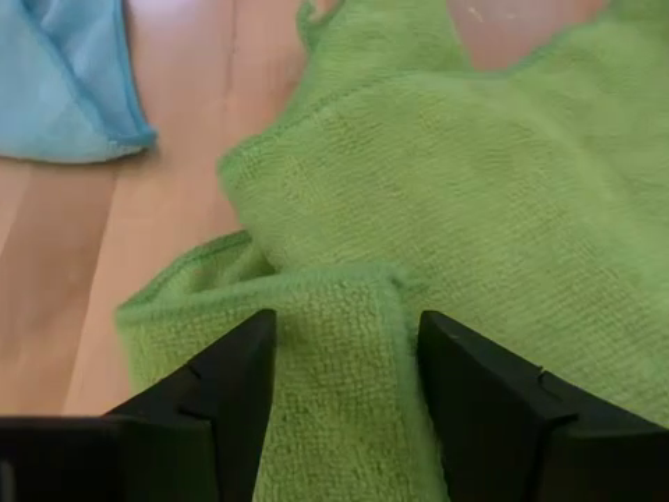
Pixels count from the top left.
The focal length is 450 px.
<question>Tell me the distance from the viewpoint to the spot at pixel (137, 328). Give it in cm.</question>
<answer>11.8cm.</answer>
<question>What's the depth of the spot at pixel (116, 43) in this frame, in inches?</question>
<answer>8.8in.</answer>
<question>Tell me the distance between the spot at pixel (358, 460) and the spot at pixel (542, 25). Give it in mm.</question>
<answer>171mm.</answer>
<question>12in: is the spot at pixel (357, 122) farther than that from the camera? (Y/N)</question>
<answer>N.</answer>
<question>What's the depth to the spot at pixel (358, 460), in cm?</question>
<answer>10.6cm.</answer>
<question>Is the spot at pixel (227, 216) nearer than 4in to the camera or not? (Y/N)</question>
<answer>N.</answer>
